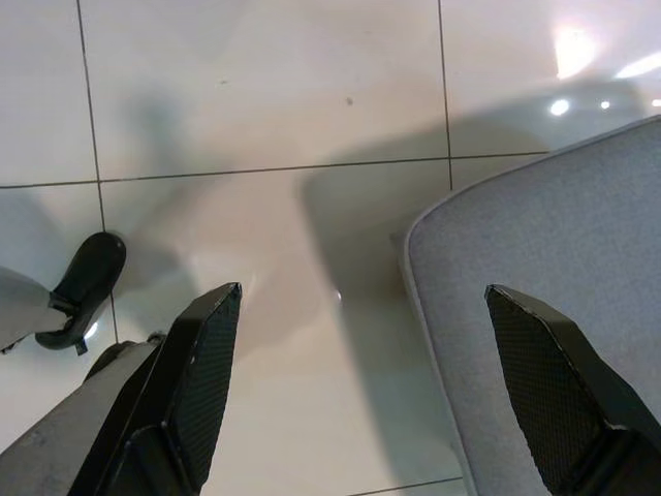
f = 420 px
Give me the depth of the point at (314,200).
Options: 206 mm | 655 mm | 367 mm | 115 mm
655 mm
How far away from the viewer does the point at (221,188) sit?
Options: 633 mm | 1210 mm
633 mm
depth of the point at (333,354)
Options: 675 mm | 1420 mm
675 mm
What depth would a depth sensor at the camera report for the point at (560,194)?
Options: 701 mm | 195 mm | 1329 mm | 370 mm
370 mm
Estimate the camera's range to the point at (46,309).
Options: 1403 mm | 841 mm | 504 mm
504 mm
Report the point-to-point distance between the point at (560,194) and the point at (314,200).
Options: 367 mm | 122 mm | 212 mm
367 mm
